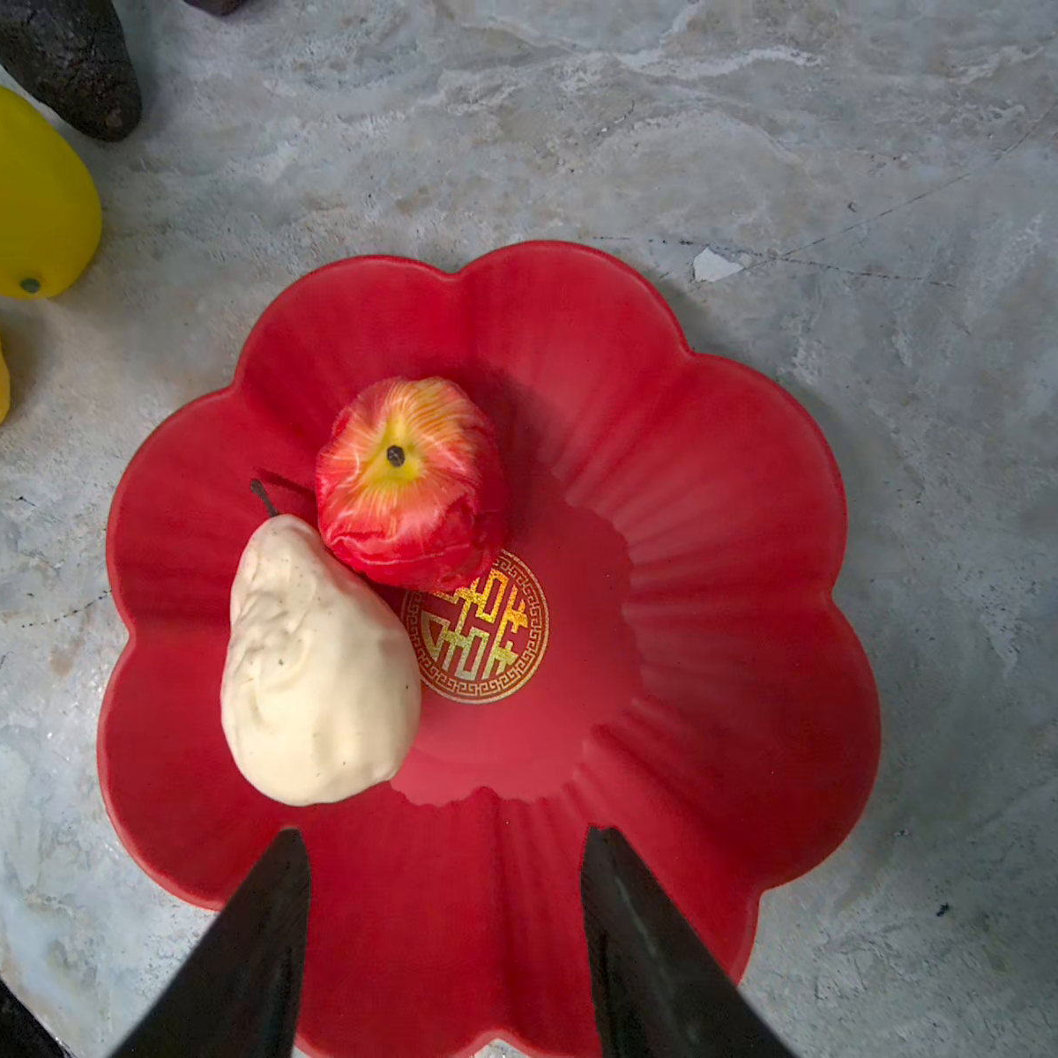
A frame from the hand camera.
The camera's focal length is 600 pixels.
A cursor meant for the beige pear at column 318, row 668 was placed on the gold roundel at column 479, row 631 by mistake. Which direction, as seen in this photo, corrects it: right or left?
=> left
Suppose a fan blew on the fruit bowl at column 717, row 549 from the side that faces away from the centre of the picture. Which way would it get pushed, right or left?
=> left
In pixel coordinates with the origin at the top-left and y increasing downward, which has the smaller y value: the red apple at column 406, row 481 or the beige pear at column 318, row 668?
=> the red apple
